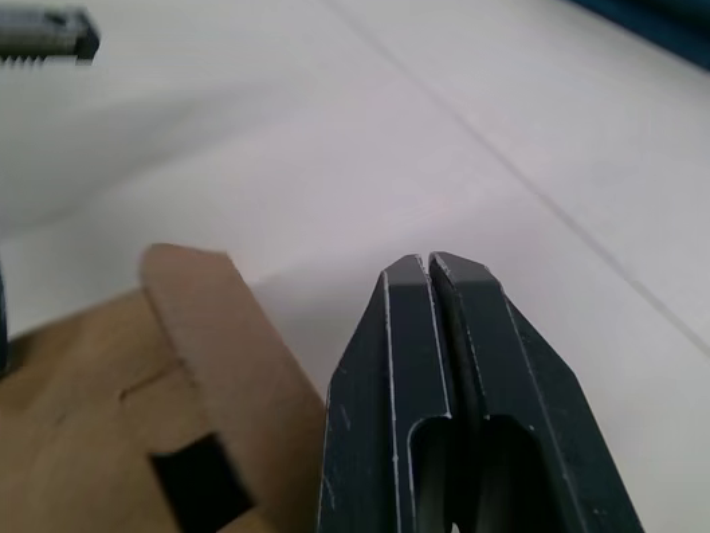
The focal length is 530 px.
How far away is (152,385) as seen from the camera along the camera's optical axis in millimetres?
110

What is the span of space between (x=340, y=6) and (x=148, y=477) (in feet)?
1.040

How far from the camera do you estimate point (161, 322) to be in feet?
0.365

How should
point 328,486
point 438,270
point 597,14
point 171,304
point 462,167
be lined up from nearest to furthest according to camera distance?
point 328,486, point 438,270, point 171,304, point 462,167, point 597,14

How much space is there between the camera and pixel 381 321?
0.233 feet

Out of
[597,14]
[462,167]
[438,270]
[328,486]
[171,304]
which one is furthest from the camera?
[597,14]

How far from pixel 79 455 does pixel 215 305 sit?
0.125ft

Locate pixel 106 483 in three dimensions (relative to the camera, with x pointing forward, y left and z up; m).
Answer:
(0.099, 0.046, -0.041)

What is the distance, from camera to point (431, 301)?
0.242 feet

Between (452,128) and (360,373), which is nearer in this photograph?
(360,373)

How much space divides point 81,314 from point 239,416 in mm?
51

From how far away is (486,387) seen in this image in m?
0.061

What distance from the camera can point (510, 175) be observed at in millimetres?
267

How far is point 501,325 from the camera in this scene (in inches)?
2.71

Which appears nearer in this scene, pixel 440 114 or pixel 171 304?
pixel 171 304

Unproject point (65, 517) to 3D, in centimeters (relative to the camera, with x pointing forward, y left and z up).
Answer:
(9.6, 5.2, -4.5)

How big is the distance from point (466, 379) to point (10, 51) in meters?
0.154

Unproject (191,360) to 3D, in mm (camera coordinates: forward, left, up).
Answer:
(103, 32, -18)

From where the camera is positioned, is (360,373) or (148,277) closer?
(360,373)

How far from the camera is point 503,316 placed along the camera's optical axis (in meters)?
0.070

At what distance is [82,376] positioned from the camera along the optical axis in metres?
0.112

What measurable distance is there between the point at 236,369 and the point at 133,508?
0.099 ft

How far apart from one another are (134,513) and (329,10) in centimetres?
31.5
